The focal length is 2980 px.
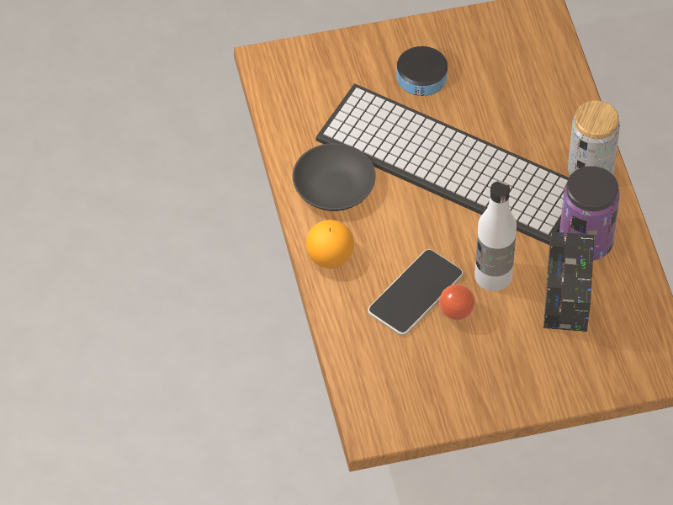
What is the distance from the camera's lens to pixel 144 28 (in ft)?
19.463

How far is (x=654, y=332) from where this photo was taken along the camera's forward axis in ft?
15.426

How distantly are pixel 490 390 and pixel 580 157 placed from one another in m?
0.435

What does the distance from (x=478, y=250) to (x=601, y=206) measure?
0.204 m

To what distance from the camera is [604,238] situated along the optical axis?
15.536 feet

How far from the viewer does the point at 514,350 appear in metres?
4.681

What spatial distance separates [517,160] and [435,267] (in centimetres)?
25.2

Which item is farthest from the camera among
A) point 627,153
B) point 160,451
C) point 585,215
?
point 627,153

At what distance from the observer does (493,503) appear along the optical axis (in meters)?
5.294

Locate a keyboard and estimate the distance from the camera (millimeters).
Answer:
[446,160], 4878 millimeters

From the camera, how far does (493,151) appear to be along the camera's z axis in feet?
16.042

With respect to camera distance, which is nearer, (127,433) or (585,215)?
(585,215)

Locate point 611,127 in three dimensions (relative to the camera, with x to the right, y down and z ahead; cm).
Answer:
(43.8, -19.9, 476.1)

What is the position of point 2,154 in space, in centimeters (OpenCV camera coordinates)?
(-64.2, -18.9, 574.8)

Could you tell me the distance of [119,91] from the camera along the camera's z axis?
5.839 m

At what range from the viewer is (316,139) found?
193.55 inches

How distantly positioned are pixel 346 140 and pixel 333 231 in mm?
232

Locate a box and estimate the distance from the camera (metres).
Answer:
(569,281), 4.661 metres

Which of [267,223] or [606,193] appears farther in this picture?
[267,223]
